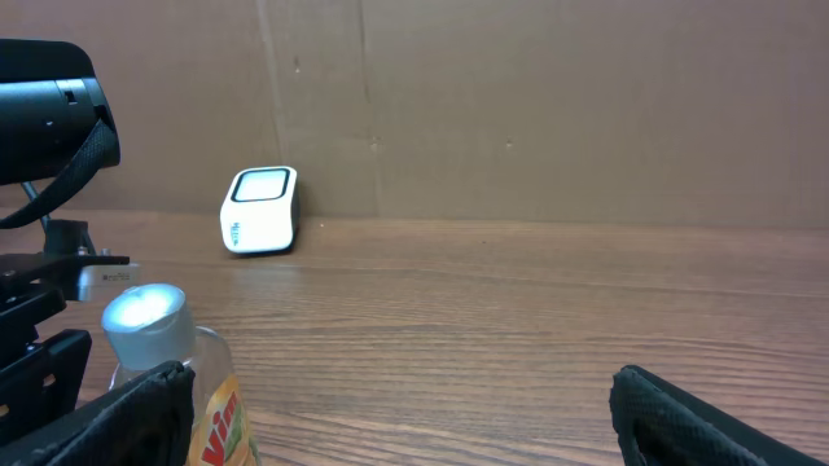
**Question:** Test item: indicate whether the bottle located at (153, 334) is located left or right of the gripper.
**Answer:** left

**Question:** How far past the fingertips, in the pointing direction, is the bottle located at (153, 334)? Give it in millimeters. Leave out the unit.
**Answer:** 63

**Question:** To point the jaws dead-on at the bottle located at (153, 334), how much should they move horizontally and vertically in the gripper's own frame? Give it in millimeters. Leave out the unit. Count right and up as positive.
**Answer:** [-104, -37]

